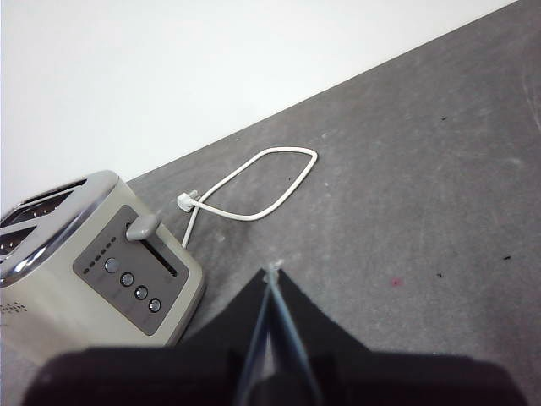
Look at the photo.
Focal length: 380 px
Query: If the button at (x=155, y=304) must leave the photo by the nearest side, which way does it travel, right or left? Format: JSON
Result: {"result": "left"}
Query: Would panning the wrist camera slightly right bring the button at (x=155, y=304) nearer the image centre? Format: JSON
Result: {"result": "no"}
